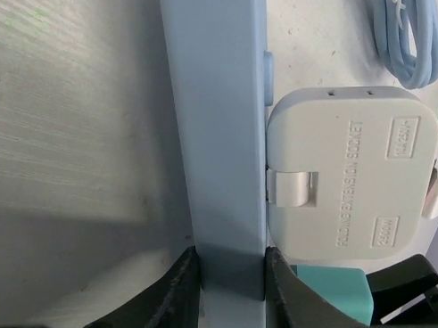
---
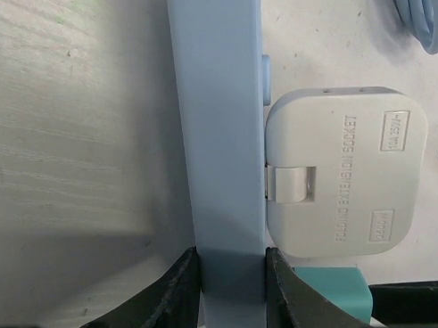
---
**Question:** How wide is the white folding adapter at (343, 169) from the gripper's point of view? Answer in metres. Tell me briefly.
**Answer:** It measures about 0.056 m.

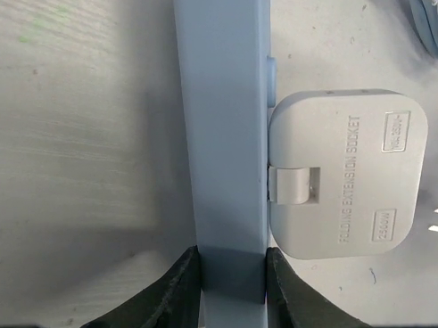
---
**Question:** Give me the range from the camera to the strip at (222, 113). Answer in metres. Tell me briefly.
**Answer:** It's about 0.110 m away.

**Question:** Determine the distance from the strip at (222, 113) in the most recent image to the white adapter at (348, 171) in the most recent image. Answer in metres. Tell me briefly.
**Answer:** Around 0.047 m.

